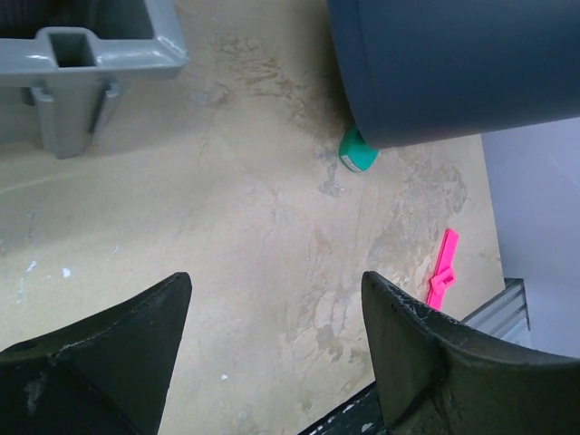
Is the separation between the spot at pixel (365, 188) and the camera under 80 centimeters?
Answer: Yes.
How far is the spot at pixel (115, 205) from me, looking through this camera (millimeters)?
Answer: Somewhere near 284 millimeters.
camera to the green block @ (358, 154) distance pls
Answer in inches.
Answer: I'd say 16.1 inches.
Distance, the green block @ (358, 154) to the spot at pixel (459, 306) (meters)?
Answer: Estimated: 0.310 meters.
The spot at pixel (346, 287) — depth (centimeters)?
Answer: 41.7 centimeters, roughly.
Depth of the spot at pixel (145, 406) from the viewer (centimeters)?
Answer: It's about 10.2 centimeters away.
